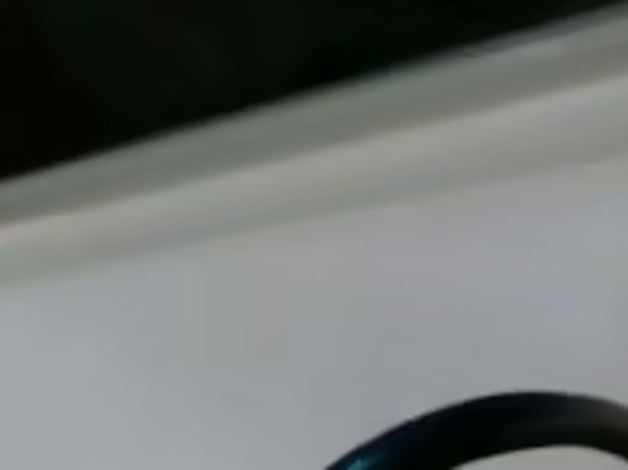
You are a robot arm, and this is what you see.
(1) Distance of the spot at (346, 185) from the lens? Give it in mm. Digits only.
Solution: 407
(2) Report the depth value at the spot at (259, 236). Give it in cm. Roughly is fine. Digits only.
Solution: 43
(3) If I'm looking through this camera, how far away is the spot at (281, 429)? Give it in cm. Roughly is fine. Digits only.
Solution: 50
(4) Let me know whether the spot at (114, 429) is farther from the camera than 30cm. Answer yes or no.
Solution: yes
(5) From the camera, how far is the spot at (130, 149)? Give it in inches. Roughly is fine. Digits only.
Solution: 19
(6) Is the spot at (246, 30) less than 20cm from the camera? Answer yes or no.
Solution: no
